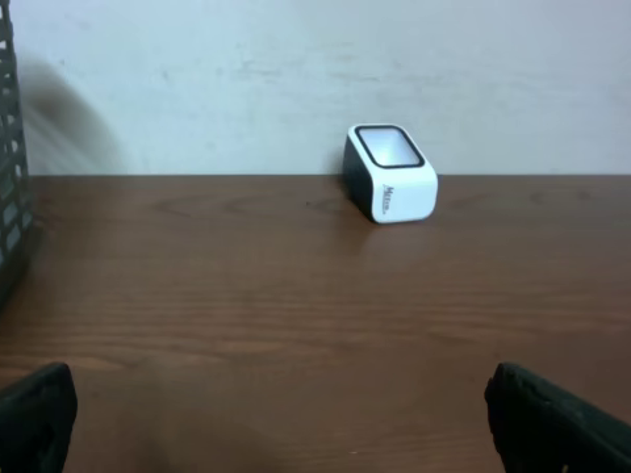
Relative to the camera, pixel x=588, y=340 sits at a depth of 0.39 m.
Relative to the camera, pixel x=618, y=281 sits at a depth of 0.48 m.
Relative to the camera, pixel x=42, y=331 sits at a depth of 0.31 m.
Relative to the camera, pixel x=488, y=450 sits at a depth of 0.28 m.
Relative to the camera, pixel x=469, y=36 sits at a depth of 0.60 m.
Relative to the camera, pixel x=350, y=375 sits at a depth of 0.32 m.
